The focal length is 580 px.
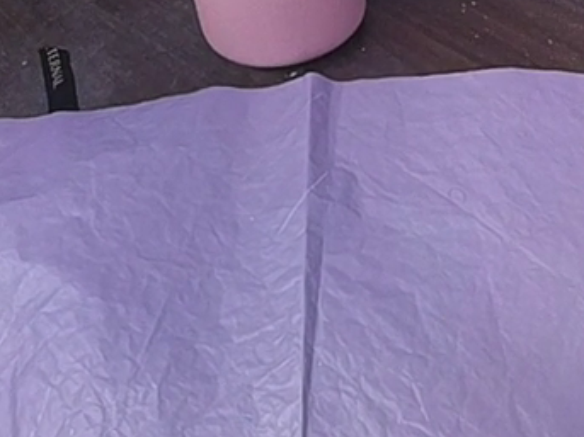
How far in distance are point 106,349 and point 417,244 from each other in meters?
0.179

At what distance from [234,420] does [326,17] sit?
0.834 feet

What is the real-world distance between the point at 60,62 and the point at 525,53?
1.208 ft

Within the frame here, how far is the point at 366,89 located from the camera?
0.376m

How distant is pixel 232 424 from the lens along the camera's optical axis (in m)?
0.271

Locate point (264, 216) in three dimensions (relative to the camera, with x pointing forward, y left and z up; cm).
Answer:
(33.2, 1.6, 0.1)

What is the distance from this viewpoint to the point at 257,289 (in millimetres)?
308

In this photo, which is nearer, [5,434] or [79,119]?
[5,434]

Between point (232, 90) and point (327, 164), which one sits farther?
point (232, 90)

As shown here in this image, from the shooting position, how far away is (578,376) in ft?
0.838

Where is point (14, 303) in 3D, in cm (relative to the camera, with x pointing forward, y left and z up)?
(31.7, 16.7, -4.9)

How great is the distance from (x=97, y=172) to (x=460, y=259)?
0.230 meters

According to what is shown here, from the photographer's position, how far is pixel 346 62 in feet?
1.293

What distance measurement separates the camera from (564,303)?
277mm

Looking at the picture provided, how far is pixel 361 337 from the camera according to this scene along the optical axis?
285mm

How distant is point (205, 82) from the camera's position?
1.331ft

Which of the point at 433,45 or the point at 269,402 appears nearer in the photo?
the point at 269,402

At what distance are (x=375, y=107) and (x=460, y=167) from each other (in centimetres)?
7.0

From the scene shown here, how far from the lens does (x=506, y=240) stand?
0.990 ft

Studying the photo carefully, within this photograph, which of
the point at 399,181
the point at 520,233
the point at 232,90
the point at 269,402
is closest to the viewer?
the point at 269,402

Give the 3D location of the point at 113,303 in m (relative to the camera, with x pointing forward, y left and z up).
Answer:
(0.311, 0.100, -0.047)

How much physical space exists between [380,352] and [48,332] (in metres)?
0.185

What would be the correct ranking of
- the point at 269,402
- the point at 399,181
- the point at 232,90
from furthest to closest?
the point at 232,90, the point at 399,181, the point at 269,402
